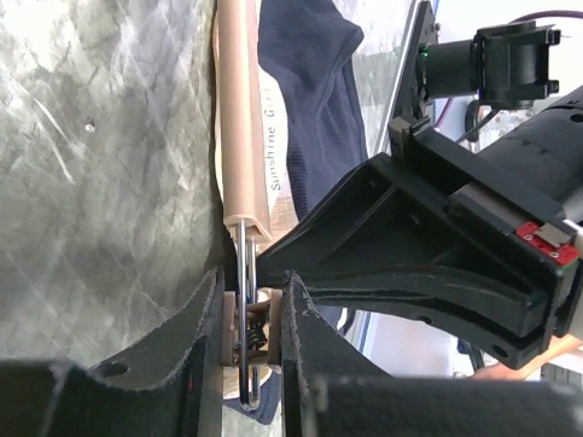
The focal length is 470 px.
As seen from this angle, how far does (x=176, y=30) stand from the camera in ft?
0.723

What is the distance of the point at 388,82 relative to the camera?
1.619ft

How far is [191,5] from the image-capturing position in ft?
0.749

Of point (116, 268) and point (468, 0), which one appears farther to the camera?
point (468, 0)

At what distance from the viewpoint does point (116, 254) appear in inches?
7.55

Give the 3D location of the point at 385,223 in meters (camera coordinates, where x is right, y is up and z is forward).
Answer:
(0.041, -0.002, 0.210)

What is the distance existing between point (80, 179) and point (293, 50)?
0.581 feet

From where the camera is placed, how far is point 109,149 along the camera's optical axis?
0.614 feet

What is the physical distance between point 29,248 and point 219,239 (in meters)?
0.105

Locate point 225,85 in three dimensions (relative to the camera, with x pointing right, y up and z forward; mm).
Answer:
(-21, 43, 152)

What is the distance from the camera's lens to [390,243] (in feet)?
0.668

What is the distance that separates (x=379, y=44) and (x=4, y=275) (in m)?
0.411

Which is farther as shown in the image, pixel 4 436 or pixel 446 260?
pixel 446 260

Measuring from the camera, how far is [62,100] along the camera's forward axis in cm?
16.9

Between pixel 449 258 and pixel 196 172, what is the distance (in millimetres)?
126

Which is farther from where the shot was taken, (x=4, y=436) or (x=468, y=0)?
(x=468, y=0)

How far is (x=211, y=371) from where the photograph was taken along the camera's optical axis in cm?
8.6

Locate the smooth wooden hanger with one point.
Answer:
[251,104]
